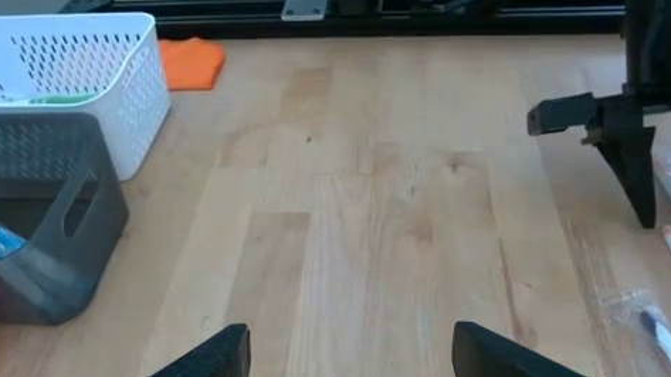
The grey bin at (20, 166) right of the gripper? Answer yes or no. No
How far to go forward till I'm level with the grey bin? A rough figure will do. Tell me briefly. Approximately 29 cm.
